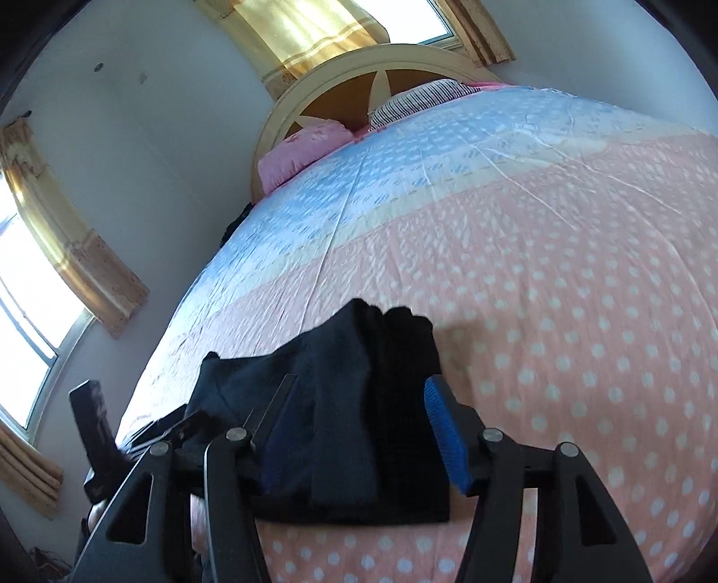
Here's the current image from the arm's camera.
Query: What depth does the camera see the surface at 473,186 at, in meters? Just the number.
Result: 0.343
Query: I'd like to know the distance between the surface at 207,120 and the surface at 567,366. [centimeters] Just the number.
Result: 234.4
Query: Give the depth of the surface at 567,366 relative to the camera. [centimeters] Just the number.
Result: 12.7
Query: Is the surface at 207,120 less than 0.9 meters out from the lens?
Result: No.
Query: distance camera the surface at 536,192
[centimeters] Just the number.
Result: 25.8
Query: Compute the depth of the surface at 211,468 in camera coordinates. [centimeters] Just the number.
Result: 5.7
